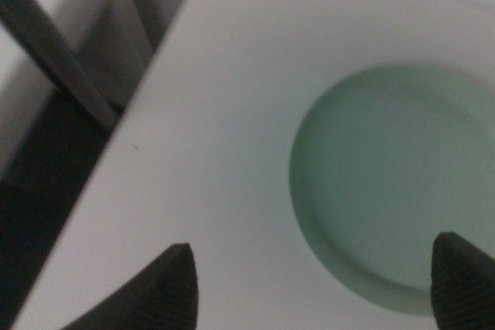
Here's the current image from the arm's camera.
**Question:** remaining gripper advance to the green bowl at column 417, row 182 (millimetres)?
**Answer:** Roughly 203 millimeters.

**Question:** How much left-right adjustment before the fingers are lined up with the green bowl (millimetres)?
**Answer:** Right: 83 millimeters.

